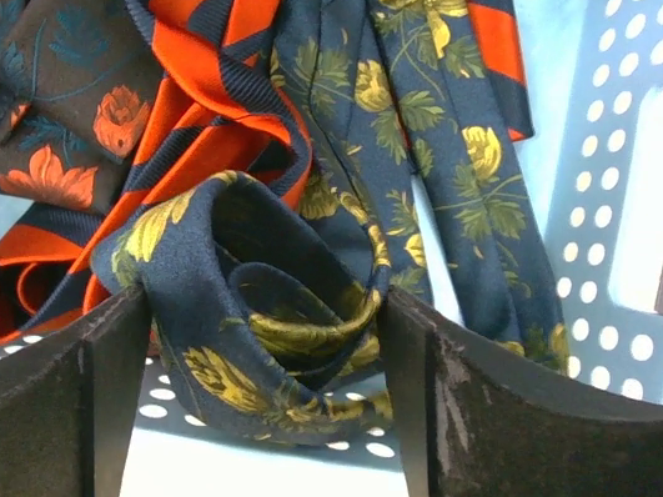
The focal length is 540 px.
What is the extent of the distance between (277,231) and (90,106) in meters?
0.081

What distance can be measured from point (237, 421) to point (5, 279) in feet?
0.387

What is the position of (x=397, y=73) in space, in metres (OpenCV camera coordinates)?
(0.026, -0.072, 0.226)

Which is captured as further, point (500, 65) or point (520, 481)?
point (500, 65)

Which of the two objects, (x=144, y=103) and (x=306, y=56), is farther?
(x=306, y=56)

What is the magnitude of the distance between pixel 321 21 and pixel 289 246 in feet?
0.372

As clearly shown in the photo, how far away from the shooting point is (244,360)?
0.364ft

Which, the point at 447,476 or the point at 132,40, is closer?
the point at 447,476

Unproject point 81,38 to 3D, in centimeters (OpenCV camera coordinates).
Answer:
(-7.6, -6.4, 15.6)

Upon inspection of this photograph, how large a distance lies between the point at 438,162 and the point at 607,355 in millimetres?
94

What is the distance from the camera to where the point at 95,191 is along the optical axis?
0.623ft

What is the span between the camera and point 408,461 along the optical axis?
4.54 inches

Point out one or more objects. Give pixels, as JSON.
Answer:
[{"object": "navy tie", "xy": [427, 144]}, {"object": "orange-red striped tie", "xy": [217, 81]}, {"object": "ties", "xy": [229, 119]}]

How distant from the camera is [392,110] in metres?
0.228

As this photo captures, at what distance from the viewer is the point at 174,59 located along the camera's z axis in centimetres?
15.1

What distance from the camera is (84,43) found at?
0.516 feet

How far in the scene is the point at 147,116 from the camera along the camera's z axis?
175 millimetres

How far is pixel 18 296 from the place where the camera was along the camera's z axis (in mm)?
189
